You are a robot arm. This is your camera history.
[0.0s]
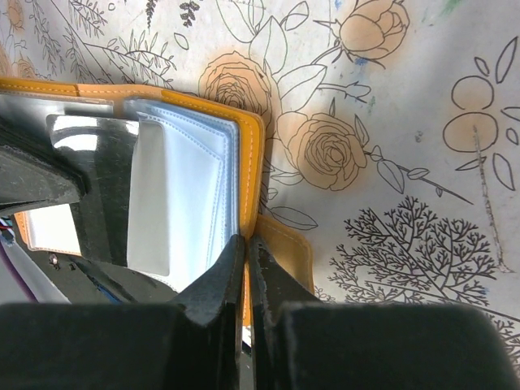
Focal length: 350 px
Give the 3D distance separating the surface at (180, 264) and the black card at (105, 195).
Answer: 5.1 centimeters
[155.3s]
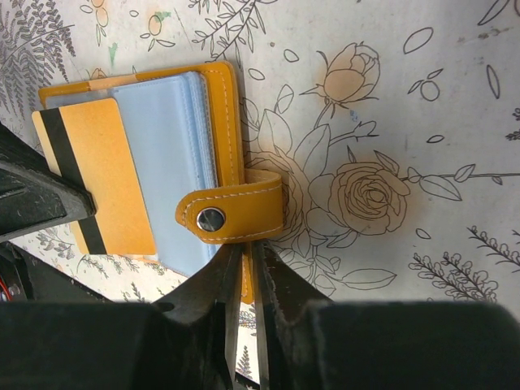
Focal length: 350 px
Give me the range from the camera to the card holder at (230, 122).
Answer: 13.4 centimeters
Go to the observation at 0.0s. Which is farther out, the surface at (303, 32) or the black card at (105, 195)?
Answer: The black card at (105, 195)
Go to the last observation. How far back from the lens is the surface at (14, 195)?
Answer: 18.7 centimeters
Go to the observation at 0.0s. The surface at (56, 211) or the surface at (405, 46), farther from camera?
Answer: The surface at (56, 211)
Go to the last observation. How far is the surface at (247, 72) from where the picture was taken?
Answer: 13.0 centimeters
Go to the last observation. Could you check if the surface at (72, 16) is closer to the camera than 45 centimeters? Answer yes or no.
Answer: Yes
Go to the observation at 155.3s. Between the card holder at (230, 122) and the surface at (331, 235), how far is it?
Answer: 5.7 centimeters
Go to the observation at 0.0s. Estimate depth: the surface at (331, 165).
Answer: 12.2 centimeters
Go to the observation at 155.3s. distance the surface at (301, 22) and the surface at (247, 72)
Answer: 2.7 centimeters
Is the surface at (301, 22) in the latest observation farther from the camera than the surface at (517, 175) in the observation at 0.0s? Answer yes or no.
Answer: Yes
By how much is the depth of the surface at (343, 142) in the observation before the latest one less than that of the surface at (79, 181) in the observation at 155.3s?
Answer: 7.0 centimeters
